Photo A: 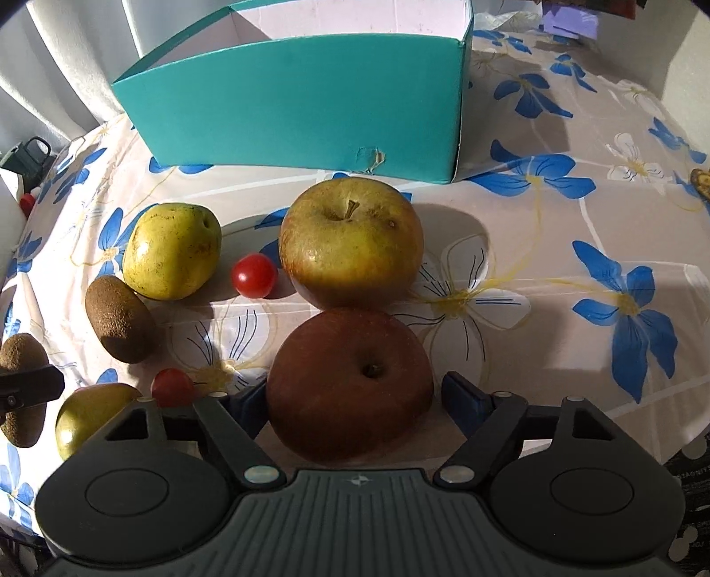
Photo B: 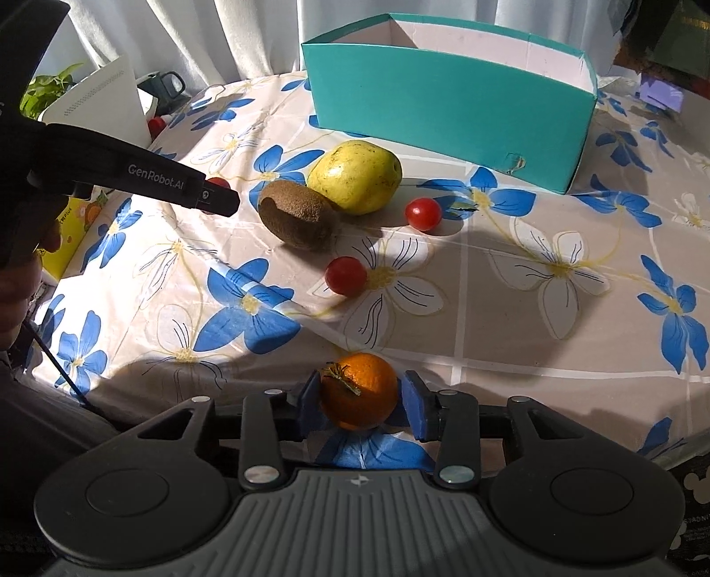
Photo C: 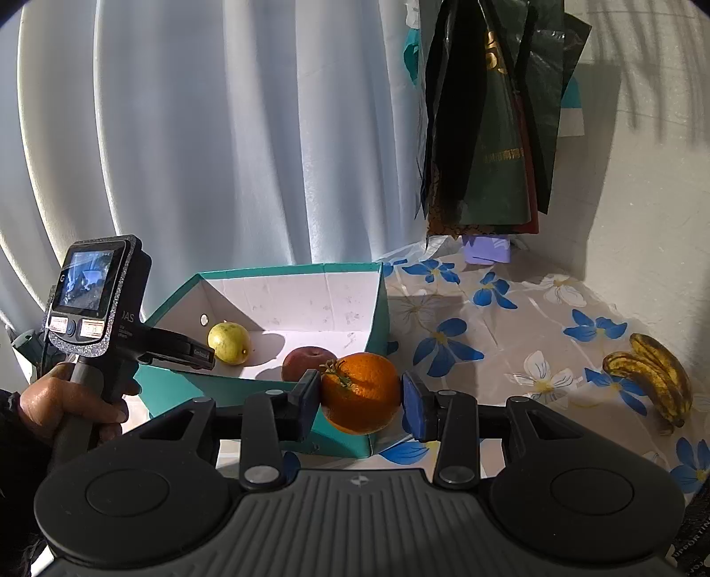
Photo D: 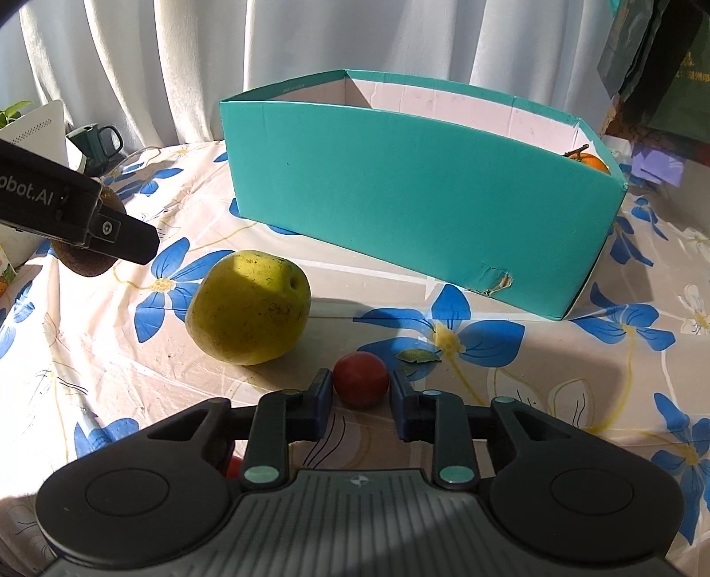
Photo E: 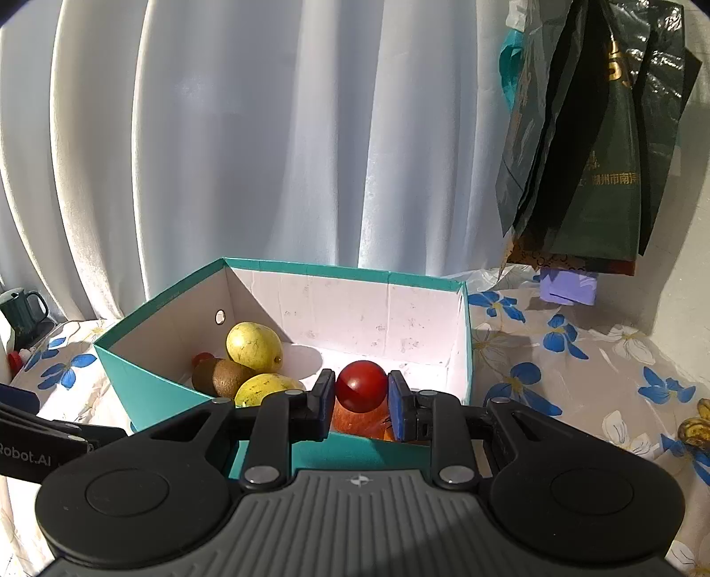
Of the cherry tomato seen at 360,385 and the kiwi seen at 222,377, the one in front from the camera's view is the cherry tomato.
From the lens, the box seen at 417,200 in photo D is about 19 centimetres away.
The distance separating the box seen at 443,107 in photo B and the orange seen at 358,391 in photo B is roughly 26 centimetres.
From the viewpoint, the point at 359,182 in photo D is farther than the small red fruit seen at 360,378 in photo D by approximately 7 centimetres.
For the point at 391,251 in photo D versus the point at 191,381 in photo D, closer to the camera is the point at 191,381 in photo D.
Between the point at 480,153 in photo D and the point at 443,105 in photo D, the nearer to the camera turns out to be the point at 480,153 in photo D.
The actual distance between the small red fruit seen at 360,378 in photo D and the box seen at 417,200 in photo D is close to 11 centimetres.
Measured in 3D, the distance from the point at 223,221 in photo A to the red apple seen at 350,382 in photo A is 18 centimetres.
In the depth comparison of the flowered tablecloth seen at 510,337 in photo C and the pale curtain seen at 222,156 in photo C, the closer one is the flowered tablecloth.
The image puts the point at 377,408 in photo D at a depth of 16 centimetres.
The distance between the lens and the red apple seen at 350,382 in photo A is 10 centimetres.
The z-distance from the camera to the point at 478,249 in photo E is 55 centimetres.
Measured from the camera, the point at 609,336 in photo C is 37 centimetres away.
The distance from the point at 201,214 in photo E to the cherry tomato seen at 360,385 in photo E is 40 centimetres.
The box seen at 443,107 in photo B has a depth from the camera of 26 centimetres.
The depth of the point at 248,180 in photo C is 51 centimetres.
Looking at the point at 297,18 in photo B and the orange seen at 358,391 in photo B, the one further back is the point at 297,18 in photo B.
